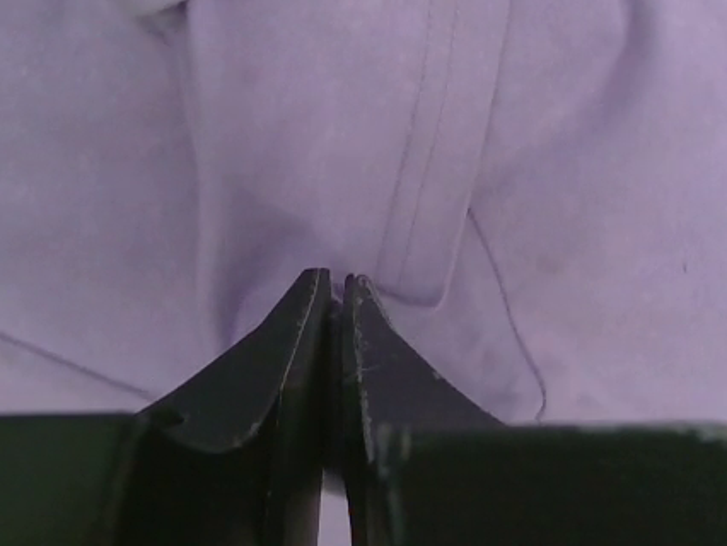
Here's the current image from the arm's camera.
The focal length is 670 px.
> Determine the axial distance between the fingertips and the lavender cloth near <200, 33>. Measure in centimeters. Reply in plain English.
Counting only the direction the gripper points, the lavender cloth near <200, 33> is ahead of the jaw tips by 4.5 cm.
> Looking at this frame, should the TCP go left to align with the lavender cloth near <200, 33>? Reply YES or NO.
YES
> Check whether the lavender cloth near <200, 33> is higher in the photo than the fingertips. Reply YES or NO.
YES.
